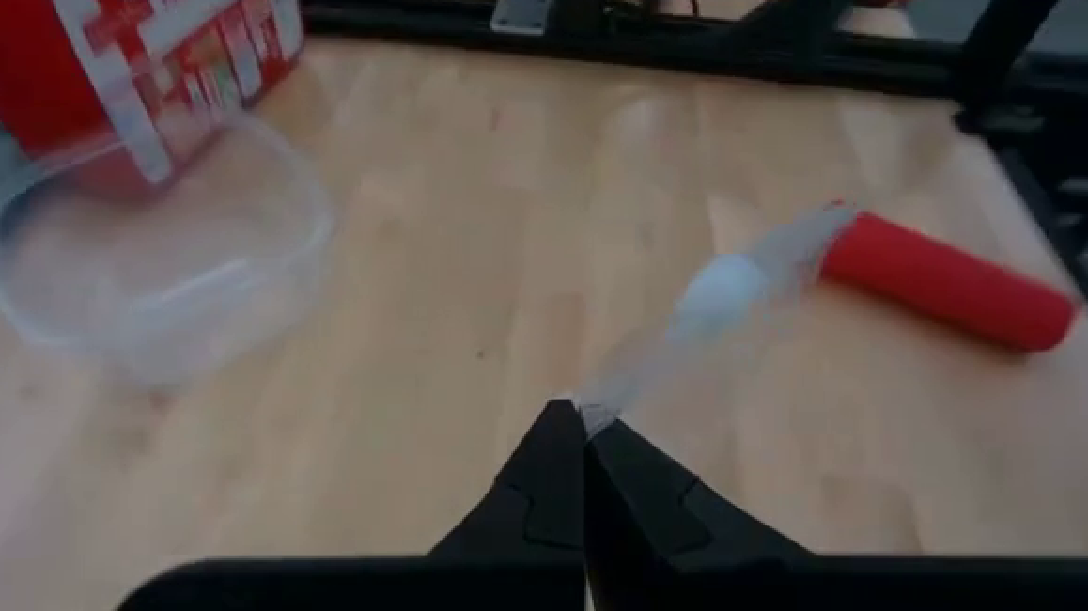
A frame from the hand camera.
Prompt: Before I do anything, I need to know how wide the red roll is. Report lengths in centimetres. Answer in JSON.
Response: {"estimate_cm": 4.1}

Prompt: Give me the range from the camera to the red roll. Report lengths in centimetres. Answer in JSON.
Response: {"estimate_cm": 37.4}

